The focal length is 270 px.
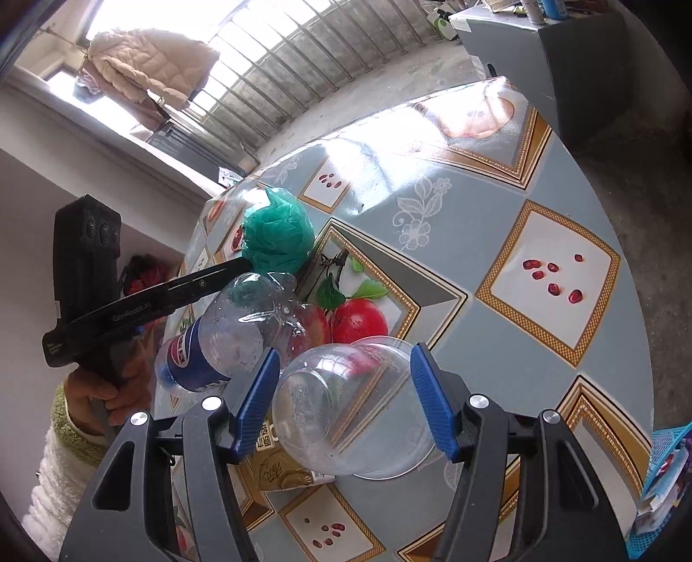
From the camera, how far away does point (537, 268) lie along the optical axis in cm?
11.1

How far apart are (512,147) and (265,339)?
204 millimetres

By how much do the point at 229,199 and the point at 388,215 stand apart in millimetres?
354

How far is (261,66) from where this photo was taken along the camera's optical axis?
1377 millimetres

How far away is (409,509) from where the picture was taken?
4.02 inches

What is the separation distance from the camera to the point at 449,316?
134 mm

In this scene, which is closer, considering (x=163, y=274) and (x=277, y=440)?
(x=277, y=440)

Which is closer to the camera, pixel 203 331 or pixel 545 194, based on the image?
pixel 545 194

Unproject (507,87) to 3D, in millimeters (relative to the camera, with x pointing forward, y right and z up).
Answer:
(152, 146, 176)

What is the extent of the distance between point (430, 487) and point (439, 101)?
0.974 feet

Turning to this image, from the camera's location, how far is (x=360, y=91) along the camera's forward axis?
1.370 meters

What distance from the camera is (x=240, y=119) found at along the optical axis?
5.838 ft

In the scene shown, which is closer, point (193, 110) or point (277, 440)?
point (277, 440)

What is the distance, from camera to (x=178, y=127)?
3.830 ft

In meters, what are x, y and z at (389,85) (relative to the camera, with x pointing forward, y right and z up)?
(1.192, 0.263, 1.151)

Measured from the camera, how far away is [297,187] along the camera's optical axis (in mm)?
283

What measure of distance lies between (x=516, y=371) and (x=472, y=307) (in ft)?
0.136

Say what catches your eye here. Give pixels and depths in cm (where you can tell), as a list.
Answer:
- bag [277, 234]: 18.2 cm
- clear plastic dome cup [350, 407]
- blue basket [662, 476]
- gold packet [277, 467]: 13.2 cm
